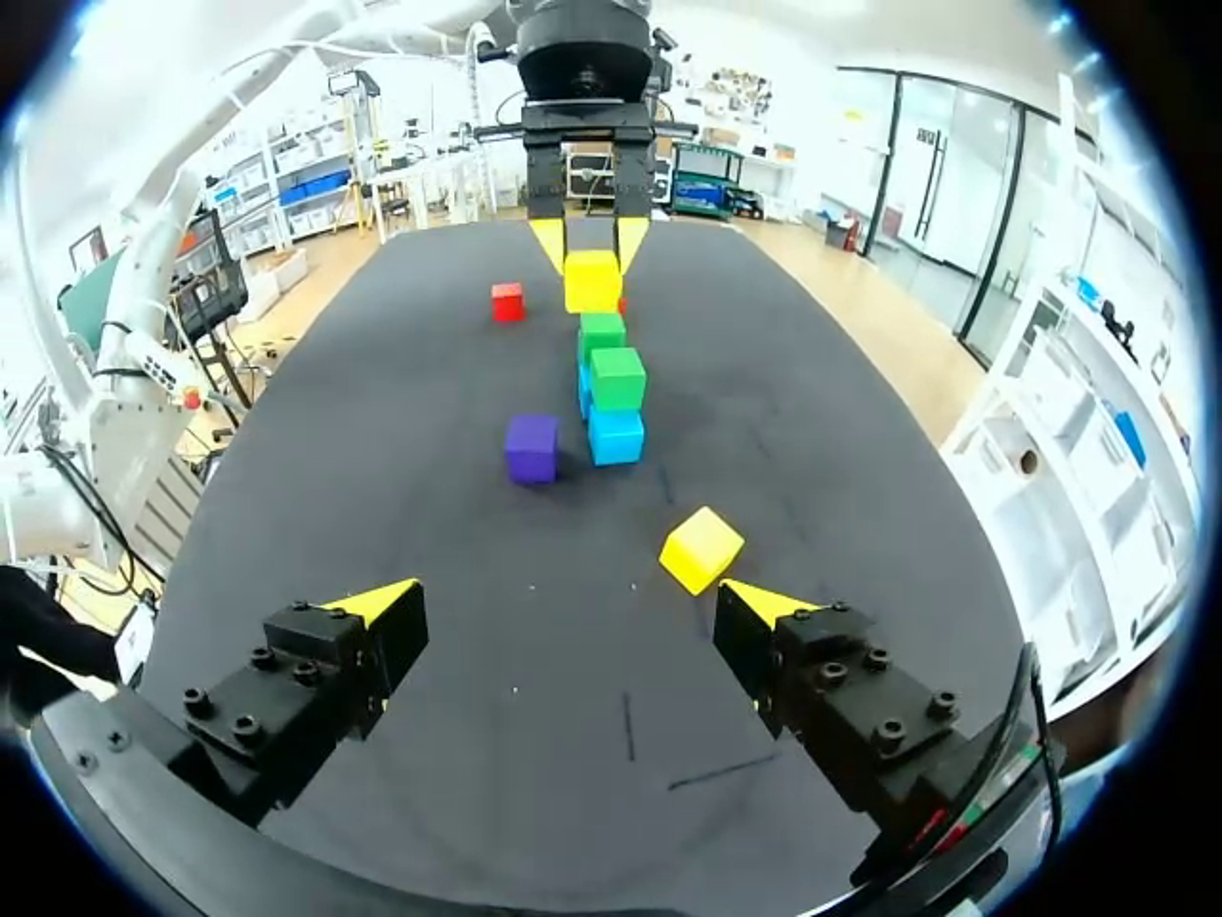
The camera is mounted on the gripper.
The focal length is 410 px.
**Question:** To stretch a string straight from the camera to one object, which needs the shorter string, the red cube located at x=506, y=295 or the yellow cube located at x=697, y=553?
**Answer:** The yellow cube

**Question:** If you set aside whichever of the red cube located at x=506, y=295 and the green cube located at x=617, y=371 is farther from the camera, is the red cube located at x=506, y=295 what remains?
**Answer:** No

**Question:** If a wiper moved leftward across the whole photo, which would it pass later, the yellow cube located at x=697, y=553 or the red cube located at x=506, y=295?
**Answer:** The red cube

